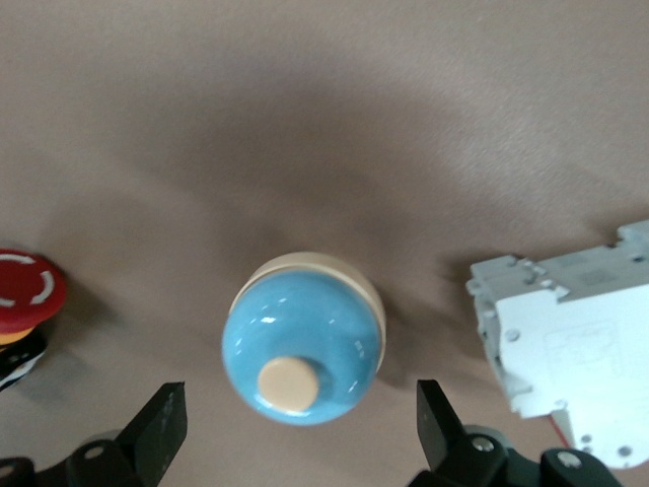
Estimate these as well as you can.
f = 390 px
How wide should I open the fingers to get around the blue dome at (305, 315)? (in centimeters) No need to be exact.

5 cm

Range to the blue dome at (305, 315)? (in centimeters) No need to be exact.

12 cm

